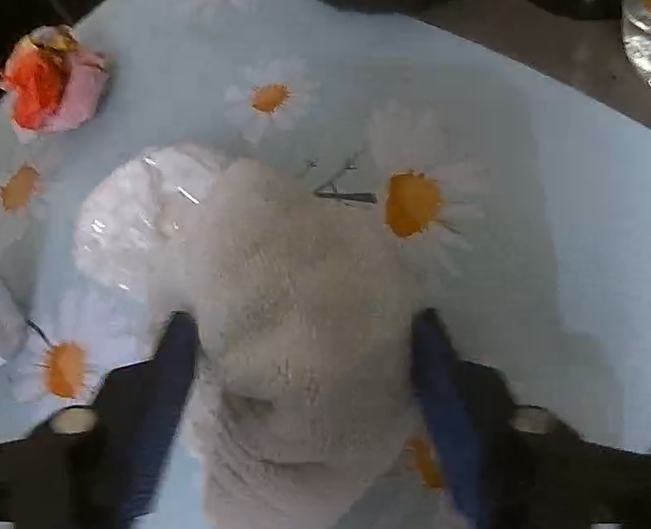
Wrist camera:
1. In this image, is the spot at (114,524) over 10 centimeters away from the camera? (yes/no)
No
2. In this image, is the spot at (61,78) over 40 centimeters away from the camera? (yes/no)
No
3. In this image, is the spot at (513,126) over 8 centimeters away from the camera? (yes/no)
Yes
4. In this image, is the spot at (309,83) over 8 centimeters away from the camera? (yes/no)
Yes
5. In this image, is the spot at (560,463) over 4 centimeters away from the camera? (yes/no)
Yes
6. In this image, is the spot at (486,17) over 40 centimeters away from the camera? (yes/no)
No
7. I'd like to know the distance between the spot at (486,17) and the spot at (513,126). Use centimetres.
5.6 centimeters
